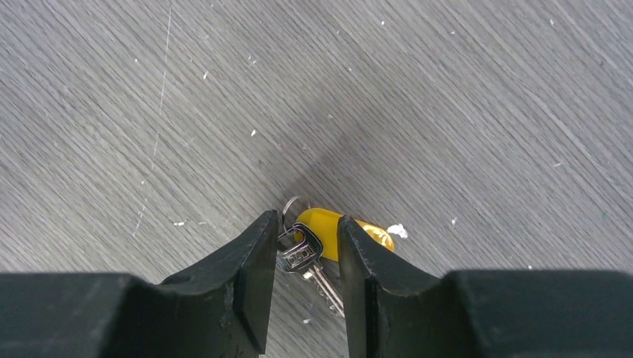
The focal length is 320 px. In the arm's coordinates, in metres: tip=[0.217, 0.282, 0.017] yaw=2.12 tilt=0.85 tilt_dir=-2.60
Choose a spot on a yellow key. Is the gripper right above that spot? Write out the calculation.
Yellow key: pixel (322, 224)
Spot straight below the gripper: (306, 221)
Offset right in the image ≈ 0.008 m
Offset up in the image ≈ -0.001 m
Image right, in the arm's axes = (cos(yaw), sin(yaw)) = (cos(2.12), sin(2.12)) = (-0.522, 0.853)
Image up, in the arm's axes = (-sin(yaw), cos(yaw)) = (-0.853, -0.522)
Move = offset right × image right + offset up × image up = 0.008 × (-0.522, 0.853) + (-0.001) × (-0.853, -0.522) = (-0.003, 0.007) m
Goal = tip + move = (0.217, 0.282) + (-0.003, 0.007) = (0.214, 0.289) m
Length of the move = √((-0.003)² + 0.007²) = 0.008 m
Lined up (within 0.02 m)? 0.008 < 0.02, so yes
